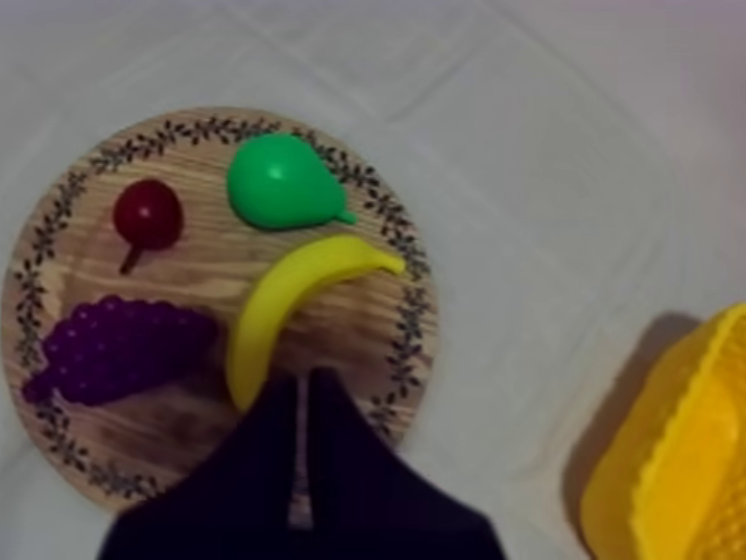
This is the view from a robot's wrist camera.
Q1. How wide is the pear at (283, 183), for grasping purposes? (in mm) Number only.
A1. 72

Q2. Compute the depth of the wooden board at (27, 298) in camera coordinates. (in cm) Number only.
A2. 36.8

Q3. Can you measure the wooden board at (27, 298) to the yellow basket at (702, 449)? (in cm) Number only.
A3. 54.6

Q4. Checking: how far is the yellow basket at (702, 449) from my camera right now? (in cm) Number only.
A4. 40.1

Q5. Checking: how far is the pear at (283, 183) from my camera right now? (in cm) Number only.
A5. 36.2

